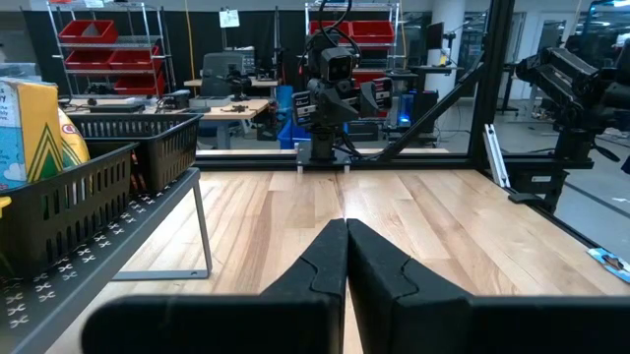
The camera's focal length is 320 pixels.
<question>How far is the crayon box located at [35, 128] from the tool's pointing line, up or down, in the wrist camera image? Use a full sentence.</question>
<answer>The gripper-frame vertical offset from the gripper line to the crayon box located at [35, 128] comes out to 2.1 cm up.</answer>
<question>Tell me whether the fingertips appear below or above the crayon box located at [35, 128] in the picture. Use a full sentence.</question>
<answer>The fingertips appear below the crayon box located at [35, 128] in the picture.</answer>
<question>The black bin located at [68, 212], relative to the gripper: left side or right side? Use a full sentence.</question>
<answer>To reach the black bin located at [68, 212], the hand has to go left.</answer>
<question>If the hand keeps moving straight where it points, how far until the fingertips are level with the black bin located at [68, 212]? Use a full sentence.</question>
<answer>The approach depth from the fingertips to the black bin located at [68, 212] is about 6.5 cm.</answer>
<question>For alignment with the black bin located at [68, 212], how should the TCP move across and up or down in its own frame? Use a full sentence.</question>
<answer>To center the black bin located at [68, 212] on the tool axis, the gripper moves 15.2 cm left and 2.3 cm down.</answer>
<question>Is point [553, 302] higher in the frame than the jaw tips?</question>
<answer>No.</answer>
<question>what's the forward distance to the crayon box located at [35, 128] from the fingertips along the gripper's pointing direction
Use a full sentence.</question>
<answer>The remaining forward travel before the fingers are even with the crayon box located at [35, 128] is 8.7 cm.</answer>
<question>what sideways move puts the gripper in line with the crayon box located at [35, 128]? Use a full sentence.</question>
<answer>Centering the tool tip on the crayon box located at [35, 128] calls for a sideways translation of 17.5 cm left.</answer>
